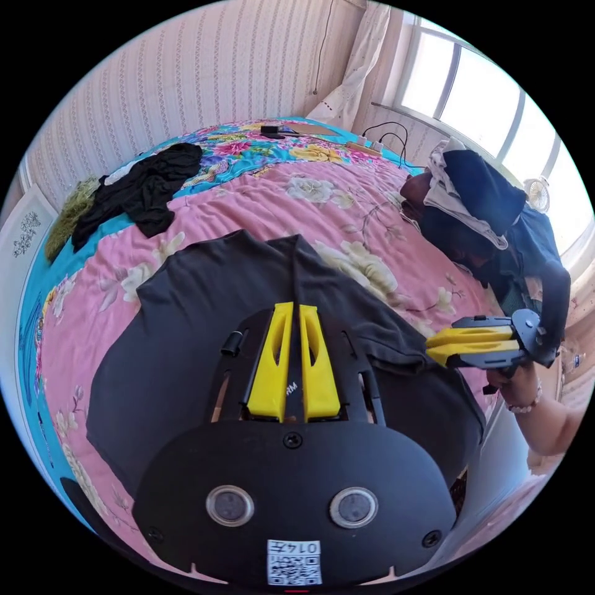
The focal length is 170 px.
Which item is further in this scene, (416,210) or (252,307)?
(416,210)

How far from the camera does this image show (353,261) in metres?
0.284

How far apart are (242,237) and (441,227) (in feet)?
1.464

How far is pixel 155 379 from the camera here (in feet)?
0.550

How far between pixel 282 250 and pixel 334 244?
0.312ft

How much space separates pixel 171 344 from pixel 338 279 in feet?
0.844

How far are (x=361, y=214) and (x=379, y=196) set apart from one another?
0.143 m

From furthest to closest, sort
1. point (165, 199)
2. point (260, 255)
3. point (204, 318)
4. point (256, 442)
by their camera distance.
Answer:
point (165, 199), point (260, 255), point (204, 318), point (256, 442)

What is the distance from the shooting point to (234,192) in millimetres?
346

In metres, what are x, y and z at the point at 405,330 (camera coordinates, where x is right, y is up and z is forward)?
(0.160, -0.040, 0.236)

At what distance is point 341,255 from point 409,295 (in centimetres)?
13.8

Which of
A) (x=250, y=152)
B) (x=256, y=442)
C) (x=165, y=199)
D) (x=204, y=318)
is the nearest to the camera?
(x=256, y=442)

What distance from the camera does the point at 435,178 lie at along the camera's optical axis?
0.993 feet

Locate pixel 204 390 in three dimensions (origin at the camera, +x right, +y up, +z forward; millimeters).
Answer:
(-115, -103, 175)

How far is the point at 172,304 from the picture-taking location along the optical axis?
22.0cm

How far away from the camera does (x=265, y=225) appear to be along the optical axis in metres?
0.291

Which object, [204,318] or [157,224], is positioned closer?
[204,318]

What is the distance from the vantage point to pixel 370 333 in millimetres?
231

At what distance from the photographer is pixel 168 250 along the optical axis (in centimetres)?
25.1

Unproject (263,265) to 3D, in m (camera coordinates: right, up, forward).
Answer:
(-0.055, 0.058, 0.257)

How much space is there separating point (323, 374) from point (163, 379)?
0.722 ft

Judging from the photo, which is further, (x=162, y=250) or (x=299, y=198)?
(x=299, y=198)

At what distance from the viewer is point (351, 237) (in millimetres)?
308
